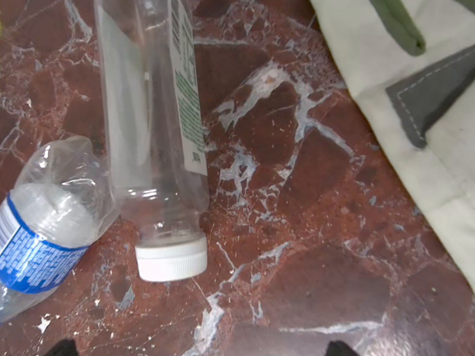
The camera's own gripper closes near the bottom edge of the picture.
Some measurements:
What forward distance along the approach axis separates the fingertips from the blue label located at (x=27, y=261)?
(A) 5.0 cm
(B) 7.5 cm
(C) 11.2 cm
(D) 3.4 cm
(B) 7.5 cm
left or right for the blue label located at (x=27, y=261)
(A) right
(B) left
(B) left
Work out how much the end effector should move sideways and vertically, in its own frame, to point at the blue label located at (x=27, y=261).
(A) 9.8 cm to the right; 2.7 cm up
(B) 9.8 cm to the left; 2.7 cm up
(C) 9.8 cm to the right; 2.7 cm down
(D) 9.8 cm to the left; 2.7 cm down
(D) 9.8 cm to the left; 2.7 cm down
